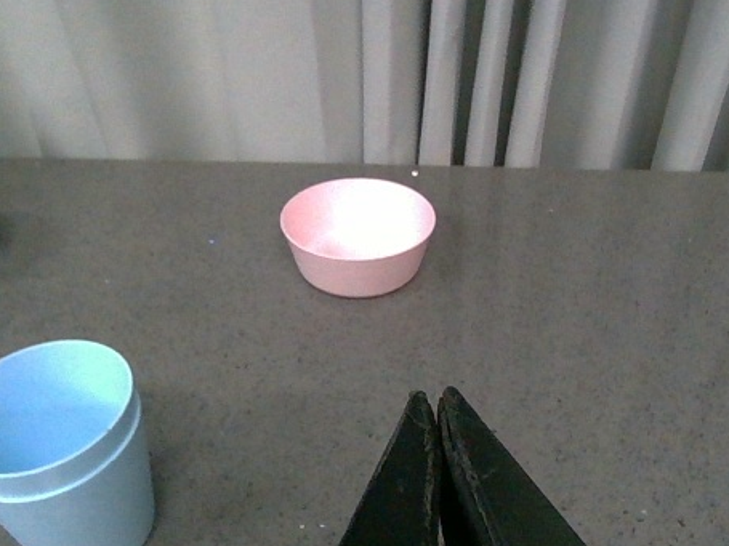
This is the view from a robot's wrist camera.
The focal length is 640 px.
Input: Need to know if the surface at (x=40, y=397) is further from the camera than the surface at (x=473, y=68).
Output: No.
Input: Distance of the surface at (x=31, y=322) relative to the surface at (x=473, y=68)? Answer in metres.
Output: About 0.448 m.
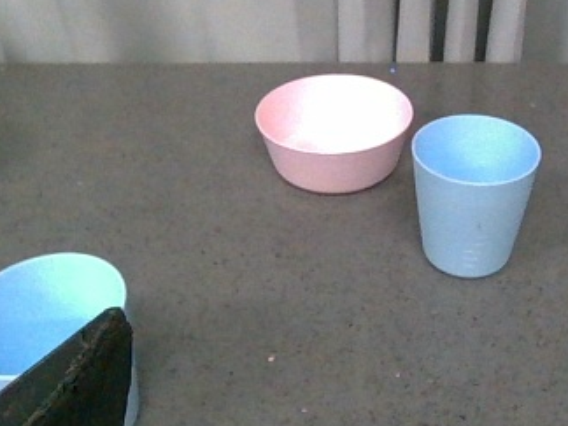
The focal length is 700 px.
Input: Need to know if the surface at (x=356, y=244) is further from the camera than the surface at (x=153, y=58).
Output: No.
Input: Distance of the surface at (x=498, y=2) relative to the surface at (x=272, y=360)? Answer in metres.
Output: About 0.438 m.
